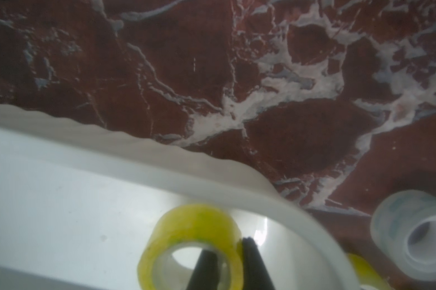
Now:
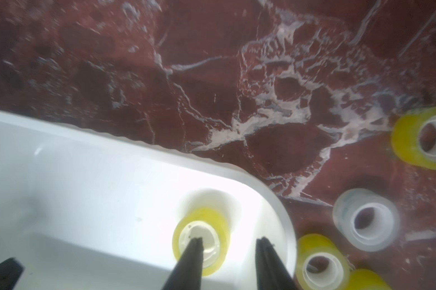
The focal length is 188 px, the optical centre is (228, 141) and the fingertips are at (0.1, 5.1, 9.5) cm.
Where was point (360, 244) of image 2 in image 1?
[415, 270]
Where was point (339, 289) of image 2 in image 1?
out of view
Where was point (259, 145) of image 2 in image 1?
[265, 135]
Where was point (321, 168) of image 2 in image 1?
[357, 164]
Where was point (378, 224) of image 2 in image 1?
out of view
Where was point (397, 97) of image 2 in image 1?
out of view
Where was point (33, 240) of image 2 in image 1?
out of view
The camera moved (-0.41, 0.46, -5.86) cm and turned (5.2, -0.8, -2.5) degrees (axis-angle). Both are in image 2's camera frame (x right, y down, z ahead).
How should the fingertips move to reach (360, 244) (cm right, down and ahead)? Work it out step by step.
In image 1: (415, 270)
Lens distortion: small
With the camera's turn undone = (415, 270) rotated by (-5.2, 0.8, 2.5) degrees = (428, 308)
Disparity in x = 428 - 360 = 68 px
Pixels from centre = 428 - 228 = 200 px
Depth = (focal length * move right - pixels from centre * move ahead) / disparity = (188 * (-0.41) - 200 * (-5.86)) / 68 = (-77.08 - (-1172)) / 68 = 1094.92 / 68 = 16.1 cm
Right of the camera ~ 11.4 cm
Down from the camera ~ 8.3 cm
From the fingertips = (right, down, depth) - fingertips = (11.4, 8.3, 16.1) - (0.1, 5.1, 9.5) = (11.3, 3.2, 6.6) cm
Between the fingers? no
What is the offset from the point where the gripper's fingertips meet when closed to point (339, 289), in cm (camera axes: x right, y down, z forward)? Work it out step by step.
In image 1: out of view, so can't triangulate
Depth by eye ~ 16.6 cm
Right of the camera ~ 9.9 cm
Down from the camera ~ 12.3 cm
From the fingertips = (right, down, depth) - fingertips = (9.9, 12.3, 16.6) - (0.1, 5.1, 9.5) = (9.8, 7.2, 7.1) cm
Between the fingers? no
